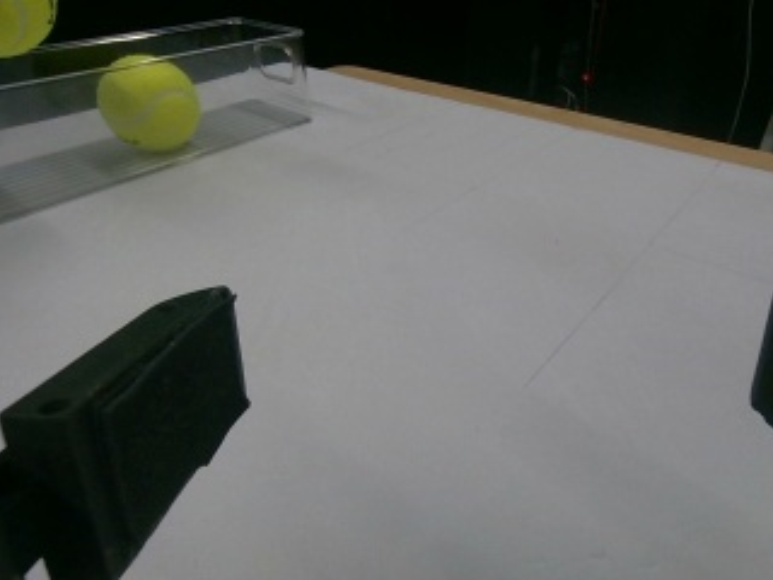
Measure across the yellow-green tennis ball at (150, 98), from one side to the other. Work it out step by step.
True span ~ 5.7 cm
Edge pixels: (130, 140), (168, 64)
Apparent span = sqrt((168 - 130)**2 + (140 - 64)**2) = 85 px
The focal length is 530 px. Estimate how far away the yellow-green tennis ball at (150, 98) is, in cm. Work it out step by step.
Depth = focal length * true span / apparent span = 530 * 5.7 / 85 = 35.5 cm
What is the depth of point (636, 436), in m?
0.19
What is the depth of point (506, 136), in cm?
42.9
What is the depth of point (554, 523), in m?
0.16
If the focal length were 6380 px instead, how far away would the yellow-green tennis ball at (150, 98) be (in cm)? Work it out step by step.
Depth = focal length * true span / apparent span = 6380 * 5.7 / 85 = 427.8 cm
